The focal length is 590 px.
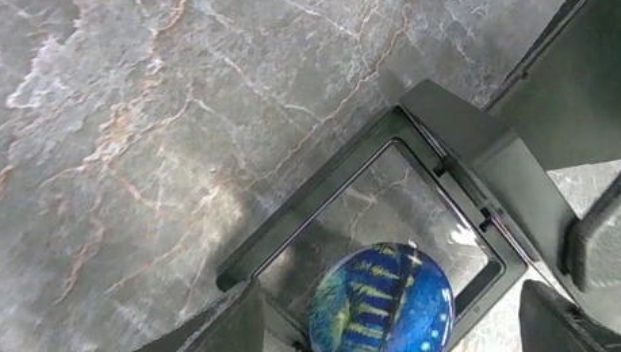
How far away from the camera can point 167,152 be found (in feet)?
0.549

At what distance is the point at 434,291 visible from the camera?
0.522ft

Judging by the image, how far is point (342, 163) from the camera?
15.7 centimetres

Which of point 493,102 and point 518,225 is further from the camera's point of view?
point 493,102

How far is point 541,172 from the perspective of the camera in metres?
0.101

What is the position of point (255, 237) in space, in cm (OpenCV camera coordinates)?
(-1.5, 1.8, 16.7)

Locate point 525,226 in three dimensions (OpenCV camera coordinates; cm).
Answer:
(4.0, 0.9, 10.4)

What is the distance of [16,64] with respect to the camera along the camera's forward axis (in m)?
0.157

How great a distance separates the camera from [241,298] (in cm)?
13.4

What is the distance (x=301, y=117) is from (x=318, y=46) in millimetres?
23

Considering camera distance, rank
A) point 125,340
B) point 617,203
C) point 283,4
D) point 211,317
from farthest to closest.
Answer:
point 283,4 > point 125,340 > point 211,317 > point 617,203

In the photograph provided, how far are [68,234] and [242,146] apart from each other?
0.051 meters

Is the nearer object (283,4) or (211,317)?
(211,317)

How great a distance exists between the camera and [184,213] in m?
0.167

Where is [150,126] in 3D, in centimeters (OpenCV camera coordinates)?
(-4.2, -1.3, 16.6)

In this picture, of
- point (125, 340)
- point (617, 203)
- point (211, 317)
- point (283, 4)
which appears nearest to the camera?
point (617, 203)

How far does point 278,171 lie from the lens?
178 millimetres

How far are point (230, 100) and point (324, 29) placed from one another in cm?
3.8

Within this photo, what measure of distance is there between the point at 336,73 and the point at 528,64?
0.059 metres

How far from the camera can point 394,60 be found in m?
0.195

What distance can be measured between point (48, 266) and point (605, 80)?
162 millimetres

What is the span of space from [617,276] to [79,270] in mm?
128

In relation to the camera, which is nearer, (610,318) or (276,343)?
(610,318)
